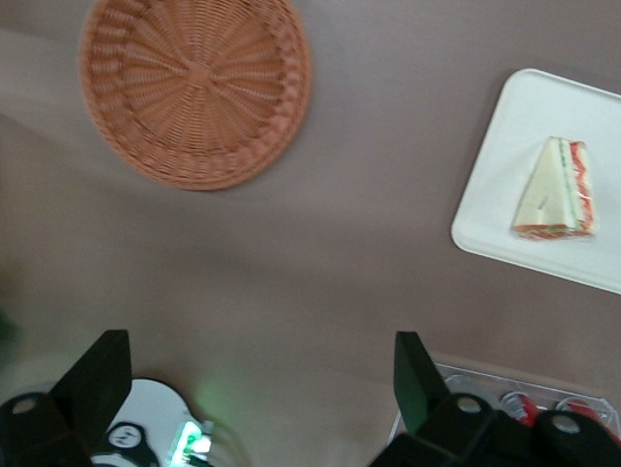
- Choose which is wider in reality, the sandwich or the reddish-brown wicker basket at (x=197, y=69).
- the reddish-brown wicker basket
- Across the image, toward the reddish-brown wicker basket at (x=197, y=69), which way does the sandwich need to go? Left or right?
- left
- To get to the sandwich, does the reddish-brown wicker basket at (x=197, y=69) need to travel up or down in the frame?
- down
